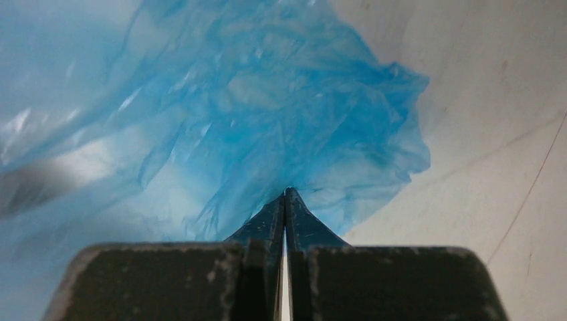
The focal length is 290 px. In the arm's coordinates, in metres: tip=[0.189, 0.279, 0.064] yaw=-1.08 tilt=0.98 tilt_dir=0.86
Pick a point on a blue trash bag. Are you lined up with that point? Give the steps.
Blue trash bag: pixel (188, 105)
Where the gripper would land if lowered vertically: (320, 185)
Gap right in the image ≈ -0.106 m
Gap up in the image ≈ 0.060 m
Image right, in the arm's axes = (cos(yaw), sin(yaw)) = (cos(-1.08), sin(-1.08)) = (0.471, -0.882)
Image up, in the arm's axes = (-sin(yaw), cos(yaw)) = (0.882, 0.471)
Move = gap right × image right + gap up × image up = -0.106 × (0.471, -0.882) + 0.060 × (0.882, 0.471) = (0.003, 0.122) m
Target = tip + move = (0.189, 0.279) + (0.003, 0.122) = (0.192, 0.401) m
Length of the move = √(0.003² + 0.122²) = 0.122 m
Lined up (within 0.02 m)? 0.122 ≥ 0.02, so no
